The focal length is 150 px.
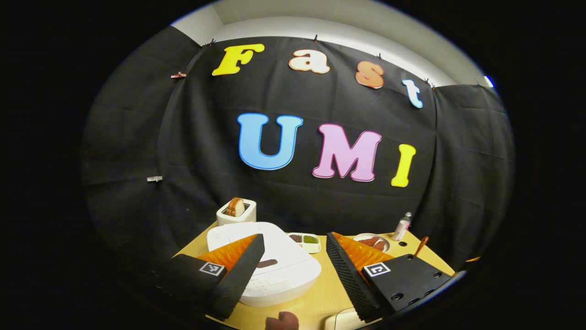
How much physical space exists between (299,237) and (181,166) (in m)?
0.804

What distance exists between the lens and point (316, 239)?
0.654 metres

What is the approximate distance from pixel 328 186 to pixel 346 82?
680 mm

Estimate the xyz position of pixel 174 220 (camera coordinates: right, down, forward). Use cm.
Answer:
(-77.0, 38.4, 65.6)

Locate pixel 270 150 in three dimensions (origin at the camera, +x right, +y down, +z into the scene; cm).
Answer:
(-11.4, -10.3, 72.7)

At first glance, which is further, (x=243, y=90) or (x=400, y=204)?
(x=400, y=204)

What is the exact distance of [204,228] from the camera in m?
0.747

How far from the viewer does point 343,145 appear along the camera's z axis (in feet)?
2.366

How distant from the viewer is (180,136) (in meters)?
0.664

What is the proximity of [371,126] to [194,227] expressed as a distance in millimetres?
1295

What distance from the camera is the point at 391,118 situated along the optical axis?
2.288ft

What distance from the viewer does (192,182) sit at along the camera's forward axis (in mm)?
711

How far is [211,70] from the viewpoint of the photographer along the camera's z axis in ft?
2.029

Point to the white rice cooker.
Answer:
(274, 266)

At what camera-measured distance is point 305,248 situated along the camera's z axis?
0.567 meters

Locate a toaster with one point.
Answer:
(237, 221)

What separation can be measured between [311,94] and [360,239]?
3.005 ft

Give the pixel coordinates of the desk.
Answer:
[320,298]

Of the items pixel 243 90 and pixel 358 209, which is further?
pixel 358 209
